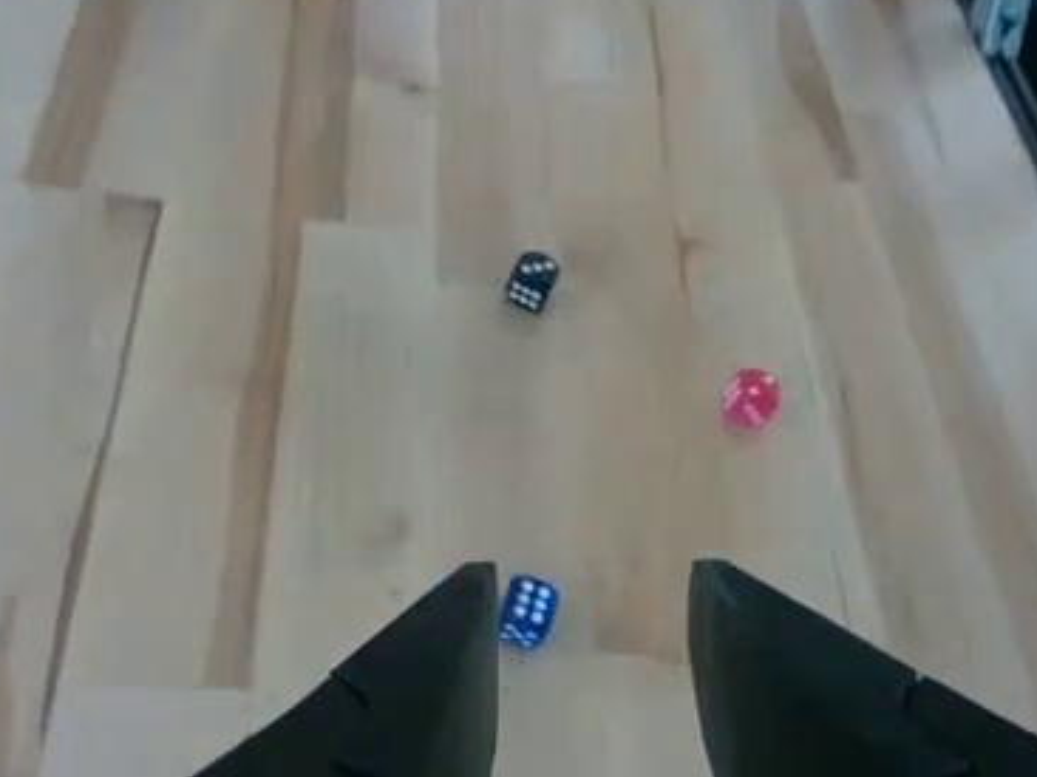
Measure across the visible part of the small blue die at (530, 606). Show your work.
Physical size ≈ 1.7 cm
Opposite edges: (521, 644), (537, 578)
Size in pixels = √((537 − 521)² + (644 − 578)²) = 68 px
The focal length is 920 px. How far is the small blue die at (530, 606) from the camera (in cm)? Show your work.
Depth = focal length × physical size ÷ size in pixels = 920 × 1.7 ÷ 68 = 23.0 cm
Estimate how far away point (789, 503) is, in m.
0.285
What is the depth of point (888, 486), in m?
0.297
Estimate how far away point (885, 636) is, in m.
0.268
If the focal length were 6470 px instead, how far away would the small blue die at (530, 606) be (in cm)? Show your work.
Depth = focal length × physical size ÷ size in pixels = 6470 × 1.7 ÷ 68 = 161.8 cm
